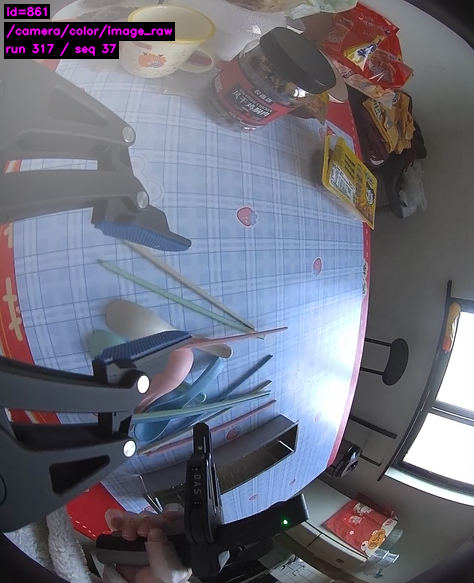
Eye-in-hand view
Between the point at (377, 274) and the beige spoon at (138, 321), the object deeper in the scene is the point at (377, 274).
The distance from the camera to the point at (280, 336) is 331 mm.
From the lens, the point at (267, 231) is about 291 mm away.
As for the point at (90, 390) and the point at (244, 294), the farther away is the point at (244, 294).
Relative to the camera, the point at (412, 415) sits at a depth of 912 mm.
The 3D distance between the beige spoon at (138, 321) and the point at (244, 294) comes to 136 mm.
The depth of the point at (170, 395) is 232 mm.
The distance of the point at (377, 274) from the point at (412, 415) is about 924 mm.
